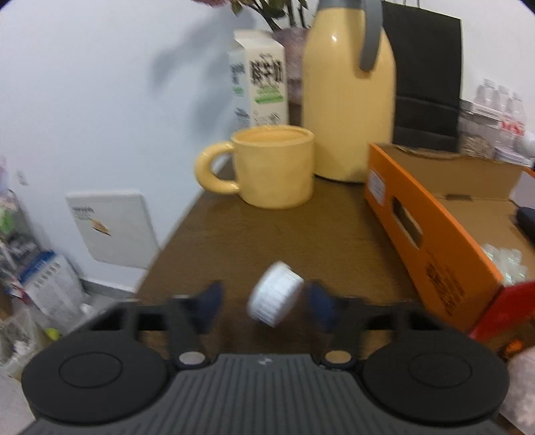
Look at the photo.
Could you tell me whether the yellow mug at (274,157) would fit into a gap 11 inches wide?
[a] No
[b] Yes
[b]
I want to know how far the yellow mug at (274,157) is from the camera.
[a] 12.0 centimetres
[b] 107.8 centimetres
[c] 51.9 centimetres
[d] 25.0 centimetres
[d]
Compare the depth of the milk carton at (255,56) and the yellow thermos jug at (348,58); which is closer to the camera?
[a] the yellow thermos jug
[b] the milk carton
[a]
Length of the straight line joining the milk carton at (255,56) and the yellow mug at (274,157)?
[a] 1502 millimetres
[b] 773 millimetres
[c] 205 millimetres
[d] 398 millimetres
[c]
